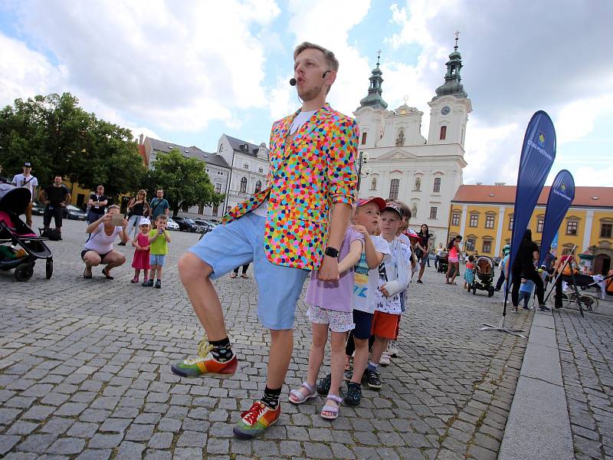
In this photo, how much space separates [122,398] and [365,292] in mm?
1822

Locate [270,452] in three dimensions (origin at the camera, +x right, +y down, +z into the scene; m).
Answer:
(-0.19, 1.19, 2.06)

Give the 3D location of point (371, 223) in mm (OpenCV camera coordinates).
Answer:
(504, -51, 3006)

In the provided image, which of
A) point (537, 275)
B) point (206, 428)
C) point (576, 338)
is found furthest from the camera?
point (537, 275)

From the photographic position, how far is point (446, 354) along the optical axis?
4594 millimetres

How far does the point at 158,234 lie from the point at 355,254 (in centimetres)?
540

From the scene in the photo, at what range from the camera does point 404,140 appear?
64.4 meters

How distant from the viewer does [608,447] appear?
8.59ft

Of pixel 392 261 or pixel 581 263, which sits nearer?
pixel 392 261

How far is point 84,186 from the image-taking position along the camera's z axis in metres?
39.8

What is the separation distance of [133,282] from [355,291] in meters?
5.34

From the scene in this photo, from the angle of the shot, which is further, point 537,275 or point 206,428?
point 537,275

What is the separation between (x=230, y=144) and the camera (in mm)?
76875

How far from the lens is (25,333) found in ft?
11.5

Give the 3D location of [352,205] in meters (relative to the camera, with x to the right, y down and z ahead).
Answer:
(0.25, -0.14, 2.16)

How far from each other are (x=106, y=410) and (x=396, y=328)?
233 cm

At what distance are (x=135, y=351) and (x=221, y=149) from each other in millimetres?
79578

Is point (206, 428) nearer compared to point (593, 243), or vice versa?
point (206, 428)

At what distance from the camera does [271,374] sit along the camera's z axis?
226cm

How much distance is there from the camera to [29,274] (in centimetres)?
586

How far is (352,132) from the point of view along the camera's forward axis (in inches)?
85.3

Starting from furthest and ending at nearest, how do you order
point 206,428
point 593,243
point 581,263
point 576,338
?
point 593,243, point 581,263, point 576,338, point 206,428

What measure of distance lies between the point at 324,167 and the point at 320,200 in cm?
18
